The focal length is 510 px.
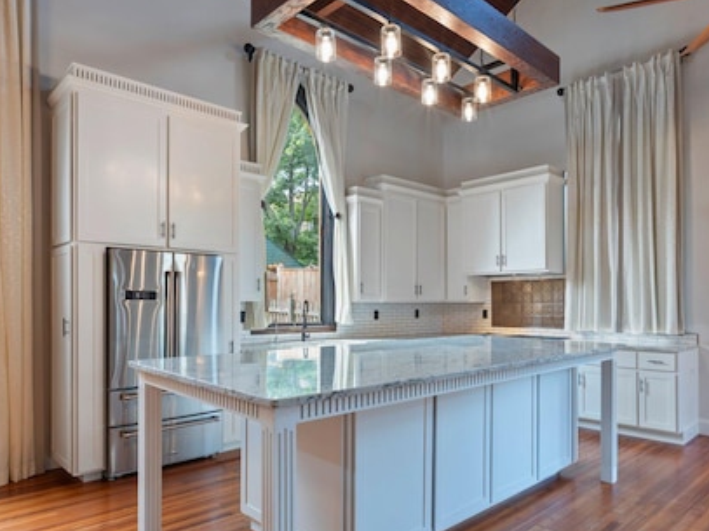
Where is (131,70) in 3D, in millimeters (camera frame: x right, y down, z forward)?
(-1656, -1455, 4066)

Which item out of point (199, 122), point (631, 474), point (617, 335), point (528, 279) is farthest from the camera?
point (528, 279)

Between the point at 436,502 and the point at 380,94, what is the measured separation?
4.64 metres

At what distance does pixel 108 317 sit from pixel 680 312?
14.5ft

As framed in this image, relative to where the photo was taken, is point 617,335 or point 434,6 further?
point 617,335

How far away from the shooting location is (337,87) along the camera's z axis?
527 cm

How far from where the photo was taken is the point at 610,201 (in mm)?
4559

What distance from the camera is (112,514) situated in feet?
8.99

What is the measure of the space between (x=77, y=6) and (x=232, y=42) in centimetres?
117

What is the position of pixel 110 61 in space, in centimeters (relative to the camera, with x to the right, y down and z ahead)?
(-177, -148, 399)

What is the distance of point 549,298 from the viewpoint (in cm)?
534

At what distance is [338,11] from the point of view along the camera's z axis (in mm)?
5131

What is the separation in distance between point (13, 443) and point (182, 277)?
141cm

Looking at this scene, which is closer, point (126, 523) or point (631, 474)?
point (126, 523)

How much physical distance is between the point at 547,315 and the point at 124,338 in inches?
160

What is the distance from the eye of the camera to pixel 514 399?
2722 mm

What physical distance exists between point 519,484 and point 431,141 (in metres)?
4.58

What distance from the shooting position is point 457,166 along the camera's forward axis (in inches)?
250

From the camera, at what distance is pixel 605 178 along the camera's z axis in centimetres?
464

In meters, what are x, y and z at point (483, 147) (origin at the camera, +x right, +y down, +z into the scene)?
(1.56, -1.41, 6.06)

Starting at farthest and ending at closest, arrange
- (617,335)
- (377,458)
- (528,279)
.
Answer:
(528,279)
(617,335)
(377,458)

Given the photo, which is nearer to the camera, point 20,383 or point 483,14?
point 483,14

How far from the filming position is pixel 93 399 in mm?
3274
